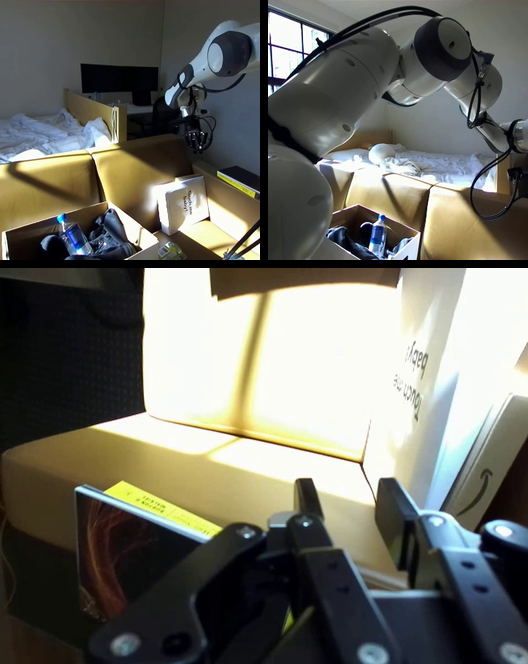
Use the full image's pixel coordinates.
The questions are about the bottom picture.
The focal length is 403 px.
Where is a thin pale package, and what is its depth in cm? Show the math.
Location: (504, 449)
Opposite edges: (473, 445), (511, 466)
Apparent size = sqrt((511 - 473)^2 + (466 - 445)^2) = 43 px
Physical size ≈ 3.2 cm
Depth = focal length * physical size / apparent size = 403 * 3.2 / 43 = 30.0 cm
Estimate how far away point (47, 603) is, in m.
1.68
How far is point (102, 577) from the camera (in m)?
0.40
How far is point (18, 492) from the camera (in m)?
0.48
